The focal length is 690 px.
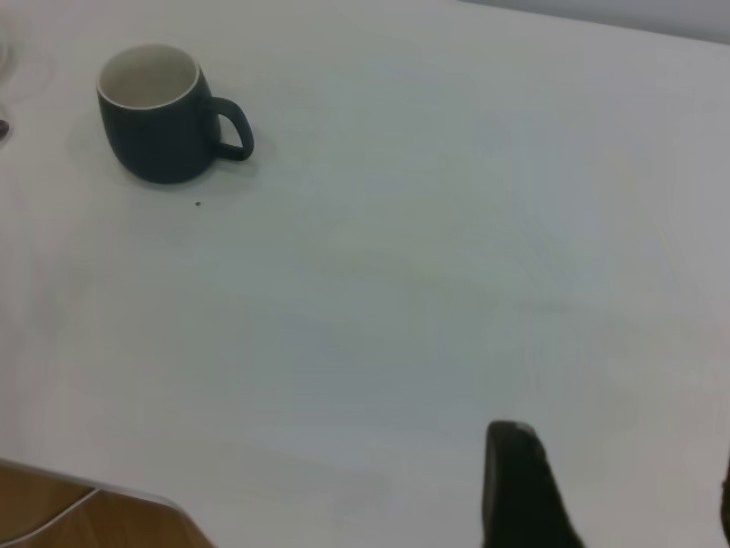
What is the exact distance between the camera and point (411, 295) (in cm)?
53.3

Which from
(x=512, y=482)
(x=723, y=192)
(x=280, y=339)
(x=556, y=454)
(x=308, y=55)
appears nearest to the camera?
(x=512, y=482)

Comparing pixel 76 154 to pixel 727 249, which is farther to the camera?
pixel 76 154

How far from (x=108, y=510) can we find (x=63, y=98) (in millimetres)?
389

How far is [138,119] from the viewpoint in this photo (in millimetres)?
532

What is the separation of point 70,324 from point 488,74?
1.407ft

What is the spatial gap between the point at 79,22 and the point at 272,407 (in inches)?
18.28

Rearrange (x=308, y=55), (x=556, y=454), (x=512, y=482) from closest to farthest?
(x=512, y=482) < (x=556, y=454) < (x=308, y=55)

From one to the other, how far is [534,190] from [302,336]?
0.233 meters

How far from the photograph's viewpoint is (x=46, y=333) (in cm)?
52.0

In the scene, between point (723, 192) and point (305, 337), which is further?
point (723, 192)

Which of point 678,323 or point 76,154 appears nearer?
point 678,323

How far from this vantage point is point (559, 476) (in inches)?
18.04

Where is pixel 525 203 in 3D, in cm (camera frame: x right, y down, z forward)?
(13.8, -6.3, 57.7)

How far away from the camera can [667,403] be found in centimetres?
48.4

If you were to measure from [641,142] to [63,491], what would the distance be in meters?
0.534

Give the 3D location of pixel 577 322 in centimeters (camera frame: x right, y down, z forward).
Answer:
(16.3, 3.2, 51.8)

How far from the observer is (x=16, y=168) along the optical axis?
1.985 ft

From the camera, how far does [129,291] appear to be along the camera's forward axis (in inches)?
21.22

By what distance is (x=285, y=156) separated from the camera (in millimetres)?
608

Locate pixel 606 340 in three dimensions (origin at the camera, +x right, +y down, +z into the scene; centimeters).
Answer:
(18.0, 4.4, 50.9)

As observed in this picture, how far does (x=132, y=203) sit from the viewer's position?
58.4 centimetres

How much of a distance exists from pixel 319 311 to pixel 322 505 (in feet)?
0.473
